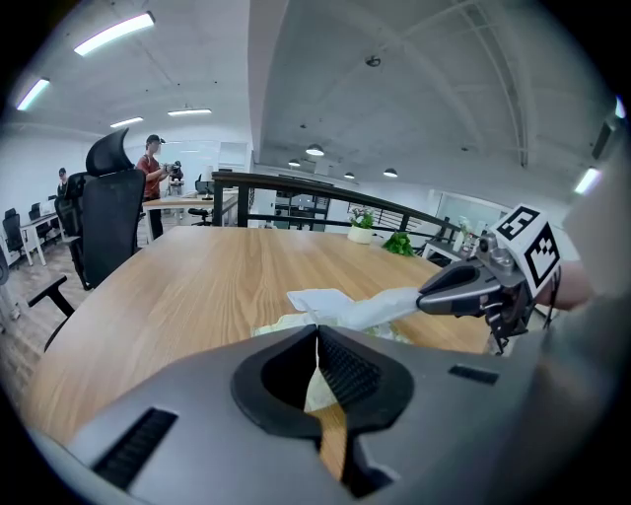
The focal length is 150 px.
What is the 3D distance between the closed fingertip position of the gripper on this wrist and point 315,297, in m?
0.11

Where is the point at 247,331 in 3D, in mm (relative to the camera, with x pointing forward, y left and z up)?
(194, 98, -117)

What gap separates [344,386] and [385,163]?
6.65 metres

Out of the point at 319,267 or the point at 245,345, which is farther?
the point at 319,267

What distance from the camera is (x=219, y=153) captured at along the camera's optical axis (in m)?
3.60

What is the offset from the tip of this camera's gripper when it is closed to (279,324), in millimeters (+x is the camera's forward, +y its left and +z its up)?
(54, 50, -31)

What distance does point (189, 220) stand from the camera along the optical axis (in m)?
2.85

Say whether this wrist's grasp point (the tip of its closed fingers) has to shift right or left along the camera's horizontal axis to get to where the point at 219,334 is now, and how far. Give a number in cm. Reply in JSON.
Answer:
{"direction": "left", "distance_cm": 14.4}

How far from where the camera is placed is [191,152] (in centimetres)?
316.8

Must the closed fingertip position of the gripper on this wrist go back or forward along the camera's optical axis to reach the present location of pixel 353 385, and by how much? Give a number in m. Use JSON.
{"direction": "back", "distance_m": 0.047}

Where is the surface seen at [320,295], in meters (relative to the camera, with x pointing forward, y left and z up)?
(0.226, -0.009, -0.067)

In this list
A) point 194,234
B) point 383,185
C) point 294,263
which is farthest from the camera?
point 383,185

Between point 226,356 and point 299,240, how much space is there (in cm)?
57.1

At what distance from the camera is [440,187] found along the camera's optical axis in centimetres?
430.3

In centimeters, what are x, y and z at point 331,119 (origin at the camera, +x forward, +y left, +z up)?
(334.1, -47.3, 371.0)

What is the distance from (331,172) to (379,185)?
2188 mm

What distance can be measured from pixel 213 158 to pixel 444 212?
316.84 inches

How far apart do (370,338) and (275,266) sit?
33.6cm

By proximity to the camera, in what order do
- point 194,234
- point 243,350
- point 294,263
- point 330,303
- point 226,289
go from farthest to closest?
point 194,234 → point 294,263 → point 226,289 → point 330,303 → point 243,350

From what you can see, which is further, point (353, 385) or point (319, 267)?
point (319, 267)

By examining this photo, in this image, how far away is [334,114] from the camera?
3.10 metres

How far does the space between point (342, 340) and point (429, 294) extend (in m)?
0.16

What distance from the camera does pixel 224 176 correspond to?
0.67m

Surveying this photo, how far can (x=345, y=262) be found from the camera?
1.592ft

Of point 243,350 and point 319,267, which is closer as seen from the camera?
point 243,350

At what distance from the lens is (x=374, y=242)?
0.82 meters

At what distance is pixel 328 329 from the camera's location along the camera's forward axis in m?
0.10
